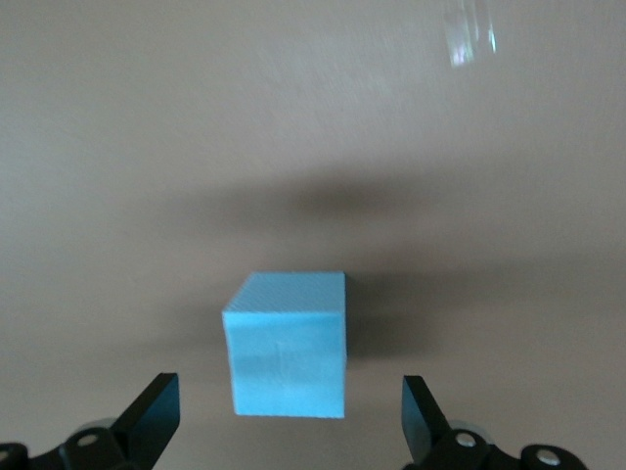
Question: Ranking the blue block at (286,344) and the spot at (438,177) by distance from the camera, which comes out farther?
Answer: The spot at (438,177), it's more distant.

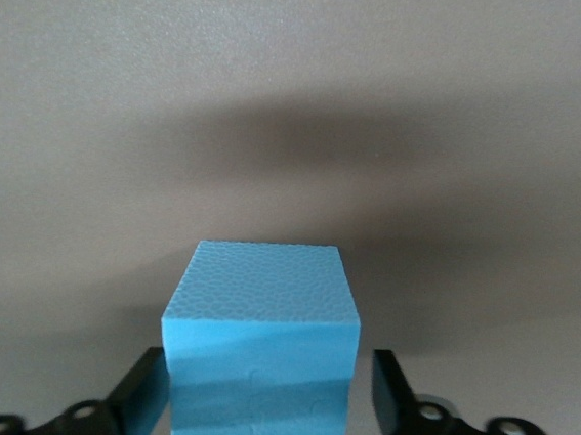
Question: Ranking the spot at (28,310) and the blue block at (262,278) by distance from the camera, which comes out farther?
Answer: The spot at (28,310), it's more distant.

